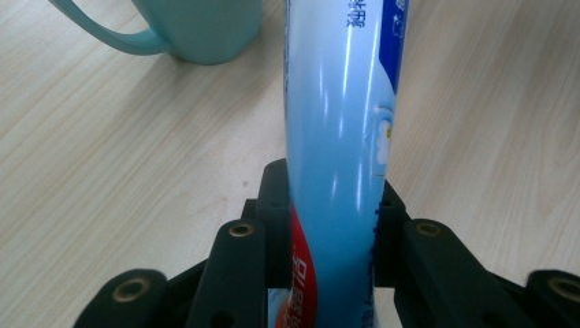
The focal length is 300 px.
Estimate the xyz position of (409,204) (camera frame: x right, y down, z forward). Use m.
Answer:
(0.072, 0.024, 0.178)

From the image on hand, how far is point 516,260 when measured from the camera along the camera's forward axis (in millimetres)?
172

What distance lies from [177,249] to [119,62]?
0.131 metres

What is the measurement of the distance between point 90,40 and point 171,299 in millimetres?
212

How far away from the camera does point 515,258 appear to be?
0.172 meters

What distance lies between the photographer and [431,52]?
0.214 meters

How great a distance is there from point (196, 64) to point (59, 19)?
0.337ft

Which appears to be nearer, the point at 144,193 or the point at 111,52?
the point at 144,193

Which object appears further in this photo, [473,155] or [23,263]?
[473,155]

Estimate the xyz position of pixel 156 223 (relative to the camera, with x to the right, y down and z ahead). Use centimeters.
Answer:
(-7.6, 3.4, 16.8)

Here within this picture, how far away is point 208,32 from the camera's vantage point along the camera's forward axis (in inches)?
6.72

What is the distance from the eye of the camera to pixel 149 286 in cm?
5.8

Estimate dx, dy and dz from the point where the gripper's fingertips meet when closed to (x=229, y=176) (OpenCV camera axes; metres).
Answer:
(-0.046, 0.000, 0.065)

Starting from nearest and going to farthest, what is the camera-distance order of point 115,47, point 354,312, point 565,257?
point 354,312 → point 115,47 → point 565,257

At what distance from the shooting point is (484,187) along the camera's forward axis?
0.184m

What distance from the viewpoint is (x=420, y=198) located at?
7.08 inches

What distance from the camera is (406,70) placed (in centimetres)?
20.7

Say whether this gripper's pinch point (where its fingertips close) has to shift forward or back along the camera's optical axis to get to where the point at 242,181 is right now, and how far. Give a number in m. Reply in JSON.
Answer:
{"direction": "forward", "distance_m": 0.064}

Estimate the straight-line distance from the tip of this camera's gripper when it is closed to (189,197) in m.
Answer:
0.092

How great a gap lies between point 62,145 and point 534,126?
0.304 meters

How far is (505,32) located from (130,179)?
0.929 feet

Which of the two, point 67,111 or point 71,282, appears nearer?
point 71,282

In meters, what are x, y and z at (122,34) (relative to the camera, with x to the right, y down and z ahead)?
(-0.092, -0.071, 0.161)

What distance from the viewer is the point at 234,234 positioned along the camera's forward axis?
0.231 ft

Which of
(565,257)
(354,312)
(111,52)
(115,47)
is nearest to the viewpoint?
(354,312)

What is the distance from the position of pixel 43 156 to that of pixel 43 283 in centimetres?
7.3

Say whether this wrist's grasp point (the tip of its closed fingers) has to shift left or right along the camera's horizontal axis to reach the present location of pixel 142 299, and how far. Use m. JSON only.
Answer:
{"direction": "left", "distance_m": 0.037}
